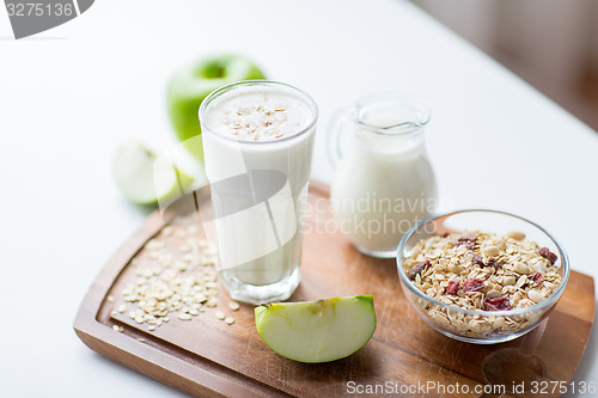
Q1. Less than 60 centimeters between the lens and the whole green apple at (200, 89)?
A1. no

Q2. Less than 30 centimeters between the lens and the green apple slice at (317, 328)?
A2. no

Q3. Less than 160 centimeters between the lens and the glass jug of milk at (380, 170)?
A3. yes

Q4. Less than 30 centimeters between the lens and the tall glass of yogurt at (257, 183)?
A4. no

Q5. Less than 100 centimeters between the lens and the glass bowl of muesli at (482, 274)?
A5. yes

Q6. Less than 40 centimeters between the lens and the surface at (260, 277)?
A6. no

